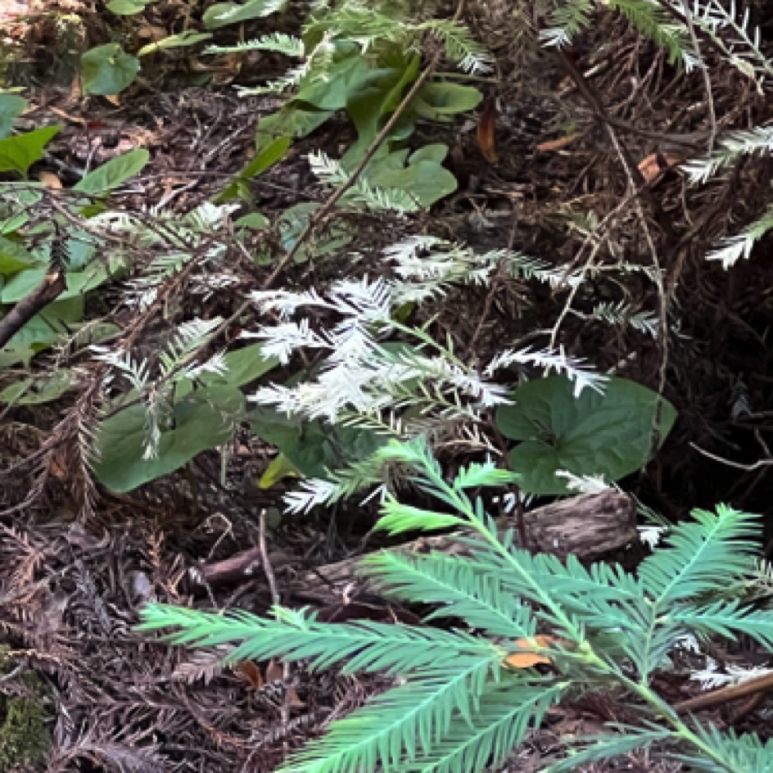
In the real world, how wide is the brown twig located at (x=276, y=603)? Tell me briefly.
The width of the brown twig located at (x=276, y=603) is 5mm.

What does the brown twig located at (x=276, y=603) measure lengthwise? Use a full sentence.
At full length, the brown twig located at (x=276, y=603) measures close to 155mm.

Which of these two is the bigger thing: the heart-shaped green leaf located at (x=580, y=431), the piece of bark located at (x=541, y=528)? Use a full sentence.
Of the heart-shaped green leaf located at (x=580, y=431) and the piece of bark located at (x=541, y=528), the bigger one in real life is the piece of bark.

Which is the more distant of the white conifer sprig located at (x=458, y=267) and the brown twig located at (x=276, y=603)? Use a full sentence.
Of the white conifer sprig located at (x=458, y=267) and the brown twig located at (x=276, y=603), the one farther from the camera is the white conifer sprig.

